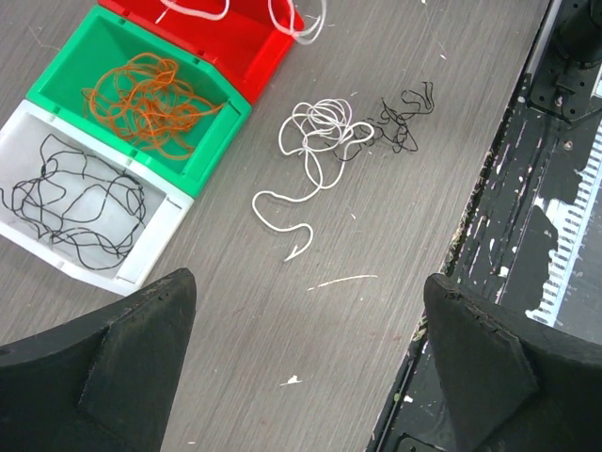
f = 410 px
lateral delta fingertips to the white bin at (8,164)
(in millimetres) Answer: left by 298 millimetres
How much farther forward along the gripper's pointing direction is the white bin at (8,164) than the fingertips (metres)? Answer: about 0.220 metres
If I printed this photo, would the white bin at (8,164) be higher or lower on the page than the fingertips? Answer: higher
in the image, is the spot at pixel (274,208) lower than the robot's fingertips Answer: no
